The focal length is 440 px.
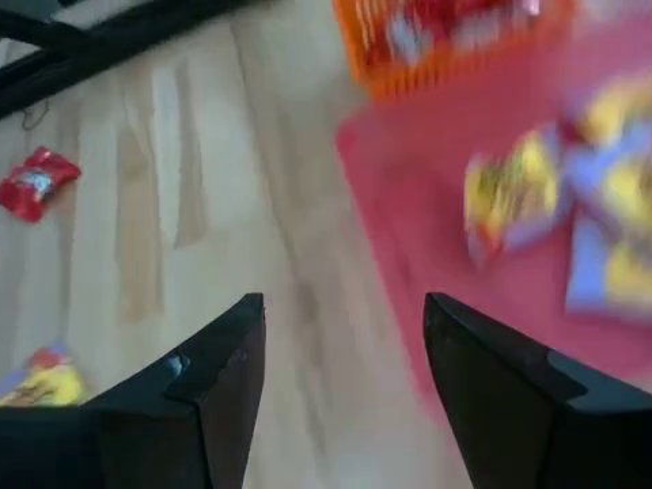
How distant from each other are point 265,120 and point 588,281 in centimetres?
28.2

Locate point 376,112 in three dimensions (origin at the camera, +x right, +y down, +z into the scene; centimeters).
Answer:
(4.2, -10.9, 36.3)

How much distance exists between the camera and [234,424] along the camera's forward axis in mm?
74

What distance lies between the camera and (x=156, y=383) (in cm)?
6.2

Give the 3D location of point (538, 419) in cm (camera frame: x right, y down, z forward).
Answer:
(3.2, 2.6, 6.6)

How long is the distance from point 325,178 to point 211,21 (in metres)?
0.291

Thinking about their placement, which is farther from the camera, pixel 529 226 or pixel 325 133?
pixel 325 133

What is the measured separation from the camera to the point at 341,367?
0.270 metres

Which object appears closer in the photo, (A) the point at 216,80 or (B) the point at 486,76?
(B) the point at 486,76

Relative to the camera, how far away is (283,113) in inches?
15.48

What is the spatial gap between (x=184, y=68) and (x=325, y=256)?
0.295m

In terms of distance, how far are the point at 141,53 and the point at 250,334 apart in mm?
526

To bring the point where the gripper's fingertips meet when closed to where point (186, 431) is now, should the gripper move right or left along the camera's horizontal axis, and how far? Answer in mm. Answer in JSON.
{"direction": "left", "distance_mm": 25}

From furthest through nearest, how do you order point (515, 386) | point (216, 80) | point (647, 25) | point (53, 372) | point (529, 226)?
point (216, 80), point (647, 25), point (53, 372), point (529, 226), point (515, 386)

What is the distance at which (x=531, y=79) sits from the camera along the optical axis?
13.17 inches

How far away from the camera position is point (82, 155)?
0.440 meters

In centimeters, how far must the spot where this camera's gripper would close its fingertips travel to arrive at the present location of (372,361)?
16.7

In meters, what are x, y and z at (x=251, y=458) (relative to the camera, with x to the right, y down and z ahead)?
(-0.043, 0.125, 0.256)

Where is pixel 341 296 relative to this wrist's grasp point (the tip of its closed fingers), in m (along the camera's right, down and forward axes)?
(0.002, 0.017, 0.183)

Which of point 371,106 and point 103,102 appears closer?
point 371,106

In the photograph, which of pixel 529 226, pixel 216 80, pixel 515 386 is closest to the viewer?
pixel 515 386

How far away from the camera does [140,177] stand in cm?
40.1

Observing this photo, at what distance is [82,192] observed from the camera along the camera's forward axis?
1.354ft

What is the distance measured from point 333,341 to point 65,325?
21.6 cm

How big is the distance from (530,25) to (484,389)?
31.5 centimetres

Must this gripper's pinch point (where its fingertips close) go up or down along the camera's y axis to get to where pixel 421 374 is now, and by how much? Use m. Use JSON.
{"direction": "down", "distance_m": 0.057}

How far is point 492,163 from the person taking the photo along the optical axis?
0.910ft
